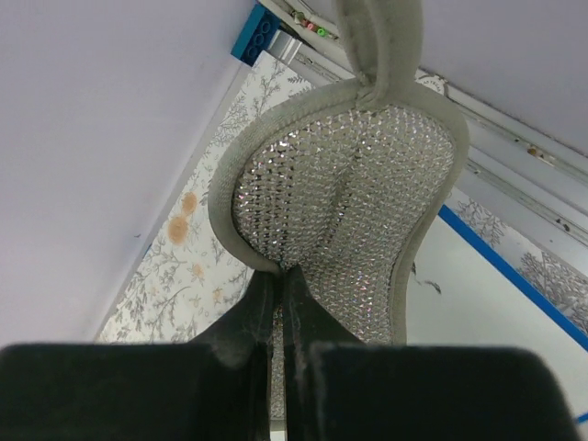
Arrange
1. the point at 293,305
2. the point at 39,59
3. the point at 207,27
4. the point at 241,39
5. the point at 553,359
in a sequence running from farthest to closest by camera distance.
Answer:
the point at 241,39
the point at 207,27
the point at 39,59
the point at 553,359
the point at 293,305

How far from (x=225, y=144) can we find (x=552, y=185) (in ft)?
1.121

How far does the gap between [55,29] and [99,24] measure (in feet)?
0.129

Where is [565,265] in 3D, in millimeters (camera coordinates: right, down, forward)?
(198, 33, 294)

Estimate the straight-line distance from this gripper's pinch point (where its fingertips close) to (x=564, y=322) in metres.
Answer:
0.173

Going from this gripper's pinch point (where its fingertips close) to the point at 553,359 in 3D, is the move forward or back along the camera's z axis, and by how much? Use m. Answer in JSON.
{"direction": "forward", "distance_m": 0.084}

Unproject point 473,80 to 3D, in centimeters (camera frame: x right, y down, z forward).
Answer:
(16.3, -12.7, 36.5)

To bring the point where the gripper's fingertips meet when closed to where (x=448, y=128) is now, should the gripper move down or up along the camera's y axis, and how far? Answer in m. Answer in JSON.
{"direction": "up", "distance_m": 0.047}

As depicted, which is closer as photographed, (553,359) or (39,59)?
(553,359)

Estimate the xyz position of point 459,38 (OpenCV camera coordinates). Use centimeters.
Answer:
(14.3, -15.7, 34.7)

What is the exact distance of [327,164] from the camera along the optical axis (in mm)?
112

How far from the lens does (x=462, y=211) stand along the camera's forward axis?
1.088 feet

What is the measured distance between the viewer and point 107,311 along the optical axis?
1.980ft

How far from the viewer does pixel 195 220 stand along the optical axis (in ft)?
1.663

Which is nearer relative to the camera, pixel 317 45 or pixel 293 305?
pixel 293 305

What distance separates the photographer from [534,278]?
0.967 ft

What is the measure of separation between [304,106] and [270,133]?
11 millimetres

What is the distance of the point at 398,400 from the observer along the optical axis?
0.103 feet

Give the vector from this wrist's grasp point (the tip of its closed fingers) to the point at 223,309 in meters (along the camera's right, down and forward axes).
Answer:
(-0.078, 0.085, 0.317)

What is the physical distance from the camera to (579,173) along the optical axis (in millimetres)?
321

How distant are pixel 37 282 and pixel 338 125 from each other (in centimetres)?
53.9

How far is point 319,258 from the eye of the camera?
134 mm

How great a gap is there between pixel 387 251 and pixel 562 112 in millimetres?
271

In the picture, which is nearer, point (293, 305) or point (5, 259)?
point (293, 305)

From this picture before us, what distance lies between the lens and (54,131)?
0.401m

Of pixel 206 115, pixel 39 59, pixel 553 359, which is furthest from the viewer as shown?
pixel 206 115

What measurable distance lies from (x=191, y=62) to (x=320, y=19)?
154 mm
